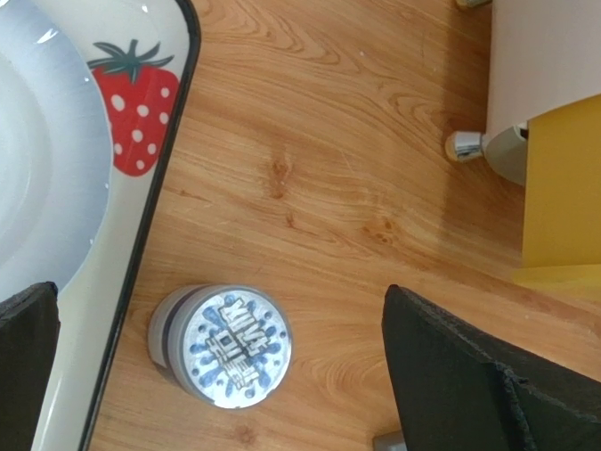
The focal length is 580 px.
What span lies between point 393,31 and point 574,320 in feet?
0.91

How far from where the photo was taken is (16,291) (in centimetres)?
27.5

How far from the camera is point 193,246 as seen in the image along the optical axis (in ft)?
1.19

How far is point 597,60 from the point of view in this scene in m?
0.32

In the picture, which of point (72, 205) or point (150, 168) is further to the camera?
point (150, 168)

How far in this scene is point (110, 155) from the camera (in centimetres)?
29.9

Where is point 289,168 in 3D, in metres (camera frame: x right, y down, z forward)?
(-0.009, -0.039, 0.399)

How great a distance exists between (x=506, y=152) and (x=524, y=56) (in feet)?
0.21

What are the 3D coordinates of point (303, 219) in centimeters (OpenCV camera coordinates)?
(0.0, -0.4, 39.9)

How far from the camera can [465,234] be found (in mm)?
463

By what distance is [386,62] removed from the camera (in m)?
0.45

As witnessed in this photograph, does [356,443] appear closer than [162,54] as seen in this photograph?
No

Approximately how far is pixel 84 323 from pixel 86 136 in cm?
10.7

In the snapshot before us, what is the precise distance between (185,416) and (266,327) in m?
0.09

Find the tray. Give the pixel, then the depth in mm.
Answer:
[160, 20], 358 mm

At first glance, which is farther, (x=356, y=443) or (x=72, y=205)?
(x=356, y=443)

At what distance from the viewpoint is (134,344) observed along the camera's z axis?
0.34 metres

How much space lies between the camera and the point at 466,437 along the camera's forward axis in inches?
4.02
